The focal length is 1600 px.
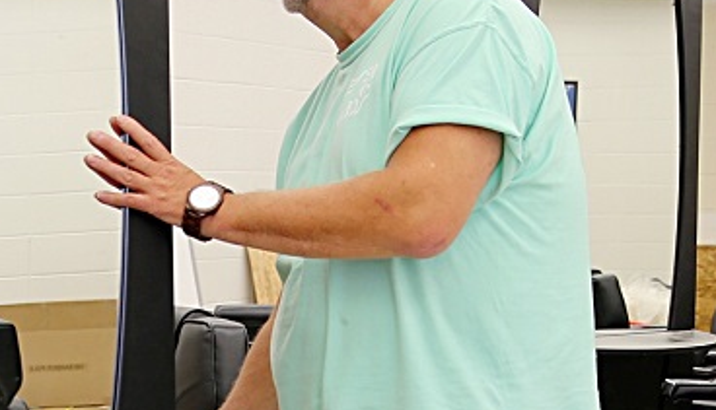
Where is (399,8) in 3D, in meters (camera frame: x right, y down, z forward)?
(0.05, -0.23, 1.89)

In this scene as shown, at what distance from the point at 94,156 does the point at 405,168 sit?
0.36 metres

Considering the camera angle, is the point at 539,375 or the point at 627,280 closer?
the point at 539,375

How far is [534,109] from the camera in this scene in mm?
1827

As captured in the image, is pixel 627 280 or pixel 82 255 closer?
pixel 82 255

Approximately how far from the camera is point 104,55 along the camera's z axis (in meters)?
1.84

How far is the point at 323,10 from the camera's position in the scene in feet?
6.40

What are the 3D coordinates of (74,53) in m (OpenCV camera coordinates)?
(-0.33, -0.18, 1.86)

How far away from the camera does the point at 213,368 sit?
378 cm

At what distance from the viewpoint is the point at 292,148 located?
2082 mm

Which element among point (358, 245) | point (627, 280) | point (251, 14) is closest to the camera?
point (358, 245)

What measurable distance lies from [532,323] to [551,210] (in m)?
0.14

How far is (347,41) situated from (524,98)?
0.93ft

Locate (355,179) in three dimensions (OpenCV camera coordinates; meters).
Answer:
(0.00, -0.03, 1.74)

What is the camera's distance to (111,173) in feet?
5.80

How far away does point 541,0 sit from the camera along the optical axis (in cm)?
394

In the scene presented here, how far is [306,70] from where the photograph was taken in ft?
30.0

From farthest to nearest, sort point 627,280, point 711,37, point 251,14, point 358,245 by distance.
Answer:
point 711,37 → point 251,14 → point 627,280 → point 358,245

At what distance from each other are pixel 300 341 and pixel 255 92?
6891mm

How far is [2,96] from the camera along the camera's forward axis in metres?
1.90

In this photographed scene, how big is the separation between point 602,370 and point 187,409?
1022 millimetres

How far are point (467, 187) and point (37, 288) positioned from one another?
0.54 meters
